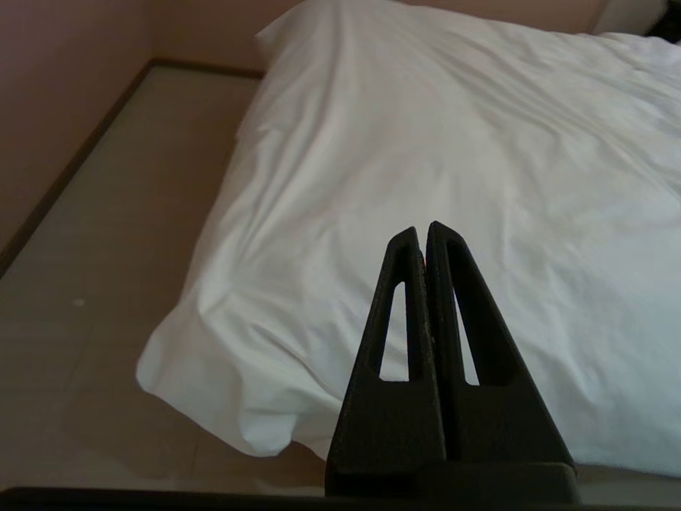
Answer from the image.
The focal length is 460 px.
- duvet position in the image: x=530, y=177
